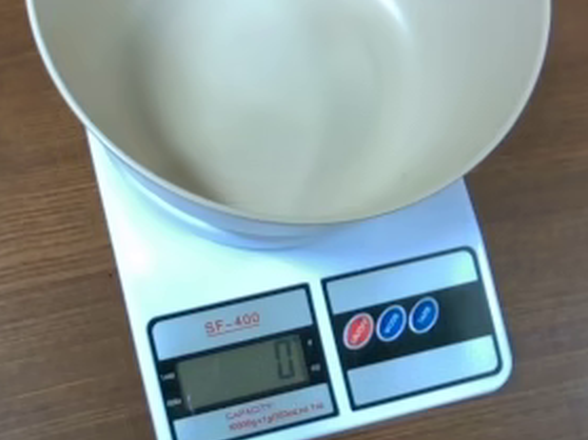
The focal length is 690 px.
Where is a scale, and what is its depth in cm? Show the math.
Location: (306, 340)
Edges: (127, 307), (477, 223)
Apparent size = √((477 - 127)² + (307 - 223)²) = 360 px
Physical size ≈ 15.1 cm
Depth = focal length × physical size / apparent size = 690 × 15.1 / 360 = 28.9 cm
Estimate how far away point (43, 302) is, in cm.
29.3
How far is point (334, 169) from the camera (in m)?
0.273
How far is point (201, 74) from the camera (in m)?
0.277
